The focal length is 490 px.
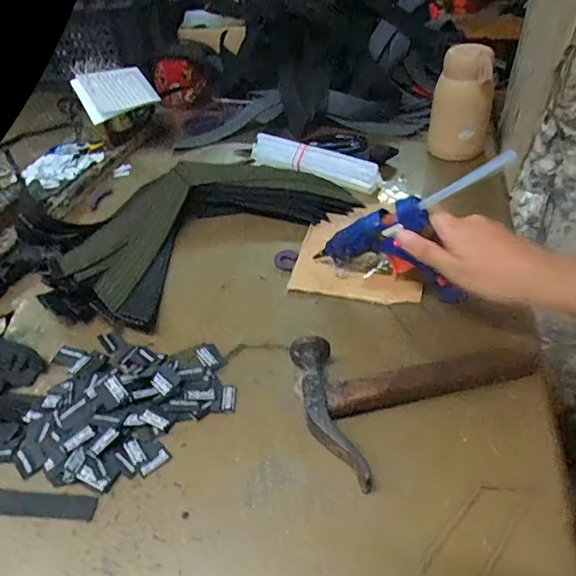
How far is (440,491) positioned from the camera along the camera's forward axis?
326mm

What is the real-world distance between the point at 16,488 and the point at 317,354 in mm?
232

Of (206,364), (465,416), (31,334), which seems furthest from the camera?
(31,334)

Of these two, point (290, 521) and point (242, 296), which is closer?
point (290, 521)

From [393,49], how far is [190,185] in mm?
507

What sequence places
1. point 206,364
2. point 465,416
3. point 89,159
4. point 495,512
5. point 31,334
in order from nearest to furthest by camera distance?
point 495,512, point 465,416, point 206,364, point 31,334, point 89,159

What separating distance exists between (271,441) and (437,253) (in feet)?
0.680

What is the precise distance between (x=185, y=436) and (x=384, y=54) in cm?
78.6

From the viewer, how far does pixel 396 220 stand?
0.434m

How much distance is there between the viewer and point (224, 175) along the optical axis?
0.589 metres

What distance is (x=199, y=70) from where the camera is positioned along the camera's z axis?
2.931ft

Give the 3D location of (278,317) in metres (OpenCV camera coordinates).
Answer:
(-0.009, 0.027, 0.464)

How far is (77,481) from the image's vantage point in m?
0.335

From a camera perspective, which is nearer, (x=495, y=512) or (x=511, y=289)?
(x=495, y=512)

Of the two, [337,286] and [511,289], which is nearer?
[511,289]

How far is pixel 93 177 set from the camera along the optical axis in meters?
0.675

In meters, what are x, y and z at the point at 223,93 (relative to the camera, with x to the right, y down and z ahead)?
(-0.111, -0.334, 0.845)

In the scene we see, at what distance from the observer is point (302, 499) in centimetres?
32.8

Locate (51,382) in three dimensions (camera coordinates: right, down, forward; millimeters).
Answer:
(-196, 78, 408)

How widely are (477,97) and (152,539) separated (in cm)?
62.6

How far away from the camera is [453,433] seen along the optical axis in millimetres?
355

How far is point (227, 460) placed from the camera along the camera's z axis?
35.1 cm

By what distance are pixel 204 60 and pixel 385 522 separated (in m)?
0.831
